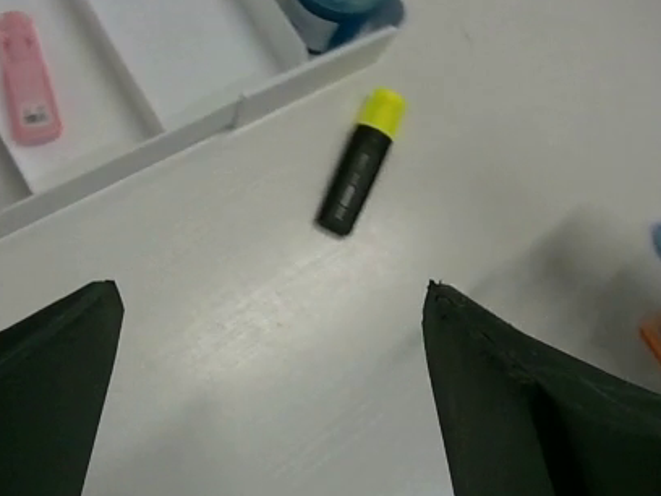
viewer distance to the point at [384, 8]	41 cm
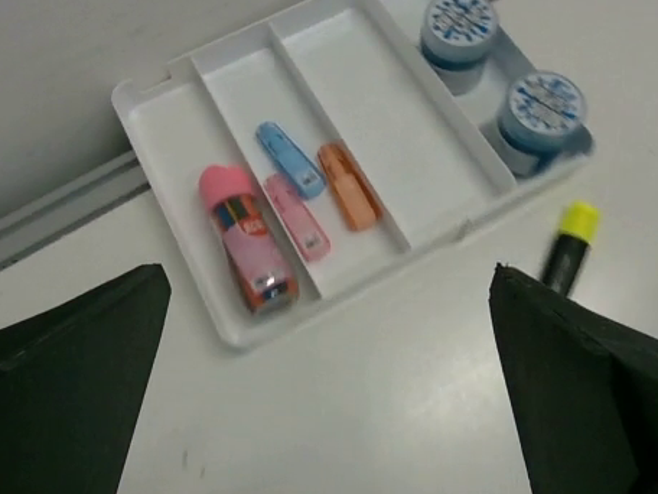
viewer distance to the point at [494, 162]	47 cm
